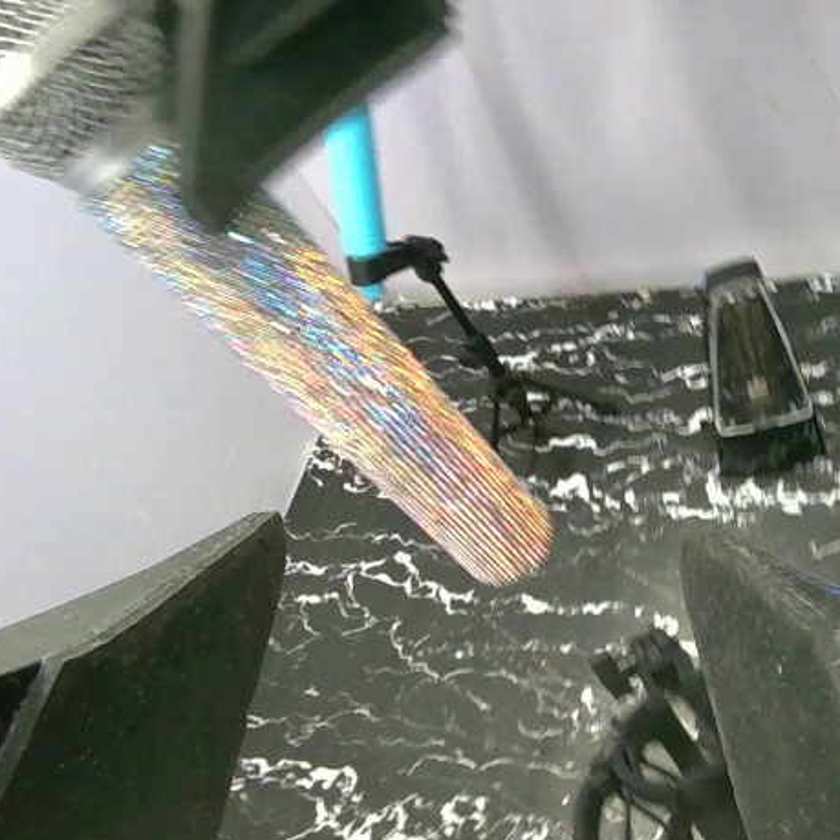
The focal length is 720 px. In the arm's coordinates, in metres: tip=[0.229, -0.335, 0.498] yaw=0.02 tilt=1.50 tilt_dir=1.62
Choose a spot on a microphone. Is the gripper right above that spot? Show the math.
Microphone: pixel (53, 83)
Going straight down, the gripper lands at: (747, 829)
Error right in the image ≈ -0.064 m
Error up in the image ≈ 0.079 m
Image right, in the arm's axes = (cos(yaw), sin(yaw)) = (cos(0.02), sin(0.02)) = (1.000, 0.020)
Image up, in the arm's axes = (-sin(yaw), cos(yaw)) = (-0.020, 1.000)
Move = error right × image right + error up × image up = -0.064 × (1.000, 0.020) + 0.079 × (-0.020, 1.000) = (-0.066, 0.078) m
Goal = tip + move = (0.229, -0.335) + (-0.066, 0.078) = (0.163, -0.257) m
Length of the move = √((-0.066)² + 0.078²) = 0.102 m
Lined up (within 0.02 m)? 0.102 ≥ 0.02, so no
